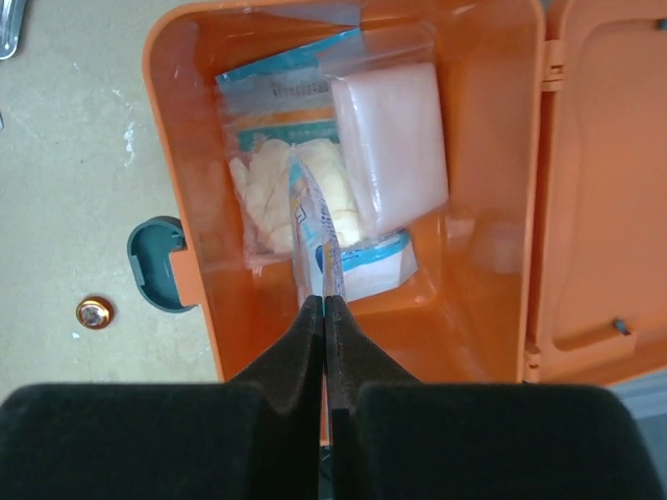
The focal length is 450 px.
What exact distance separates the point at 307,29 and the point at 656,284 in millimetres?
263

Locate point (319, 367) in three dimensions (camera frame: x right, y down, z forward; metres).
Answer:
(-0.003, 0.024, 0.092)

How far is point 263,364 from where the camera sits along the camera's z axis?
0.290 feet

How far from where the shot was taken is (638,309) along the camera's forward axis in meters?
0.282

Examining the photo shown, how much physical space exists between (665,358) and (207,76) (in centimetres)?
32.3

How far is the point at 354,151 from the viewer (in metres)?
0.266

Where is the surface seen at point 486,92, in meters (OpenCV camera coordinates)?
(0.079, -0.082, 0.237)

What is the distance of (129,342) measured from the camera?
0.355 metres

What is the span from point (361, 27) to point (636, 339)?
0.254 metres

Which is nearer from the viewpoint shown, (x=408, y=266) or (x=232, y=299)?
(x=232, y=299)

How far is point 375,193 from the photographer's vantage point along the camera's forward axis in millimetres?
270

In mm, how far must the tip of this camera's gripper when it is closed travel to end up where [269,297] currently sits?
198

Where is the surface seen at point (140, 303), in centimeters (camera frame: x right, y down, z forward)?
(-14.8, 4.1, 34.3)

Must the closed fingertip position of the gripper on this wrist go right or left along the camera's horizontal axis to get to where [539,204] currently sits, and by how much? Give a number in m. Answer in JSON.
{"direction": "right", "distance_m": 0.098}

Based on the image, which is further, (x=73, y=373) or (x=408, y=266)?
(x=73, y=373)

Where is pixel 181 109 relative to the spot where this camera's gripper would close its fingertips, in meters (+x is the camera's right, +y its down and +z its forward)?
(-0.066, -0.081, 0.055)

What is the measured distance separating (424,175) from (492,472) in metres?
0.270

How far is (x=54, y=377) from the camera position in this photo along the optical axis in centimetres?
36.1

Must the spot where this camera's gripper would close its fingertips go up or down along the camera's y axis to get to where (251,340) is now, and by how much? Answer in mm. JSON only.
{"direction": "down", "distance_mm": 42}

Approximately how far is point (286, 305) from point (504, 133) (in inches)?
7.83

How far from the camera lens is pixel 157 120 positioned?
17.6 cm

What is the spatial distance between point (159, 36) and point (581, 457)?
186 millimetres

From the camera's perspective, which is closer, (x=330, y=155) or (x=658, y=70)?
(x=658, y=70)

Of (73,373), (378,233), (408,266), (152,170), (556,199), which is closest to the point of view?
(556,199)

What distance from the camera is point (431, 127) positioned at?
28.4 cm

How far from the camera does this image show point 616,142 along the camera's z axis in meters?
0.231

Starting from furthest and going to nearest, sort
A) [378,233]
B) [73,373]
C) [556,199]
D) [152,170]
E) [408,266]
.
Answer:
[73,373] > [408,266] > [152,170] > [378,233] > [556,199]
